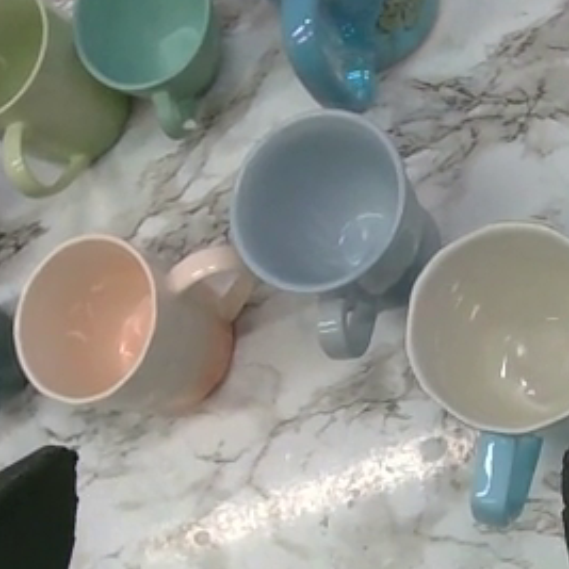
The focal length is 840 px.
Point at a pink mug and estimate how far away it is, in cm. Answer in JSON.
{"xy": [120, 331], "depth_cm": 50.5}
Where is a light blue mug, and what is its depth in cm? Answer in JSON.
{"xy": [512, 318], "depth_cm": 34.3}
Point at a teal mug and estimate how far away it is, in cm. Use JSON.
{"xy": [148, 37], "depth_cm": 52.4}
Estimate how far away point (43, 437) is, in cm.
52.9
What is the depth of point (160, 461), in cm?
49.6
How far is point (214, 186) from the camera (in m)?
0.513
